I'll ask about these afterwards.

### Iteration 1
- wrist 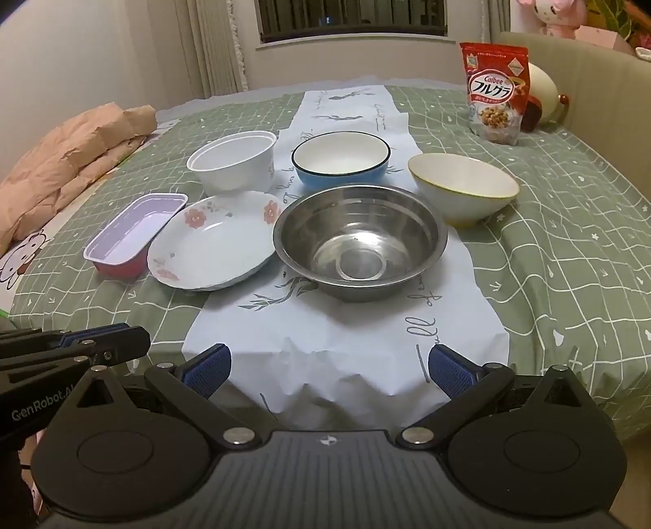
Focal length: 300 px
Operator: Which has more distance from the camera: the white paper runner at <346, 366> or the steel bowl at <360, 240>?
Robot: steel bowl
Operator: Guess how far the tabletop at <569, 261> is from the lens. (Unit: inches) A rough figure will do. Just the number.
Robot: 11
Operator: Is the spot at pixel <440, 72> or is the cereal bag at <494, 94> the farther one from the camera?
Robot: spot at pixel <440, 72>

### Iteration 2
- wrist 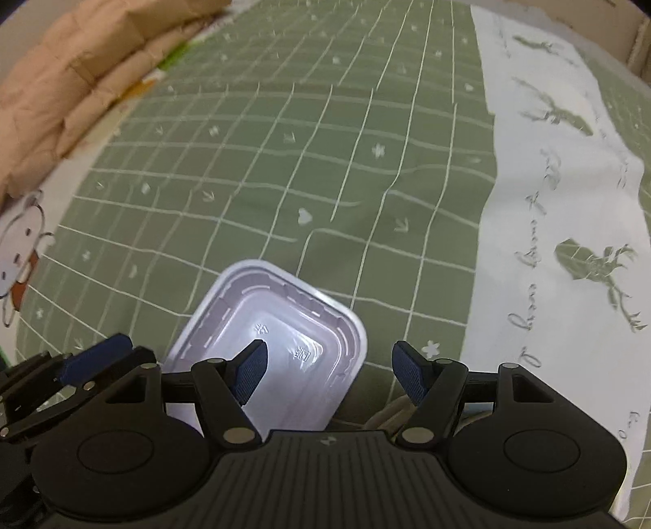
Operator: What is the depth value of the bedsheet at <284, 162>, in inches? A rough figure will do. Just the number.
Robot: 12
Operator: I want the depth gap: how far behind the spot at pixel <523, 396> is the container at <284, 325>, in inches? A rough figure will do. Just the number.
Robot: 6
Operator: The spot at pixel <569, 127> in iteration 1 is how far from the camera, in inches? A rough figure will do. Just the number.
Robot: 24
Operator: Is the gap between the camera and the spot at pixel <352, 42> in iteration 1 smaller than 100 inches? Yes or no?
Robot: yes
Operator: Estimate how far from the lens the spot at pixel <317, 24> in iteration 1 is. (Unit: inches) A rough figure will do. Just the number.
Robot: 67
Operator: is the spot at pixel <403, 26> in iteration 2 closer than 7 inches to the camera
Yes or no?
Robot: no
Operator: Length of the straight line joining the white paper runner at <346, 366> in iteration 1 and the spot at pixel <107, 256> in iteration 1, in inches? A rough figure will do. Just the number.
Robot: 15
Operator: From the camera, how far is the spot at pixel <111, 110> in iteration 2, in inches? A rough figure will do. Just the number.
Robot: 15
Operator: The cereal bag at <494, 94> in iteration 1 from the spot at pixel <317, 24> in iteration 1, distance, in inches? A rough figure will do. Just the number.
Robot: 76
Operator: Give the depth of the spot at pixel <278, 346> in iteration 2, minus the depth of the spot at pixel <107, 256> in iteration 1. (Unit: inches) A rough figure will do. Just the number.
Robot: -6
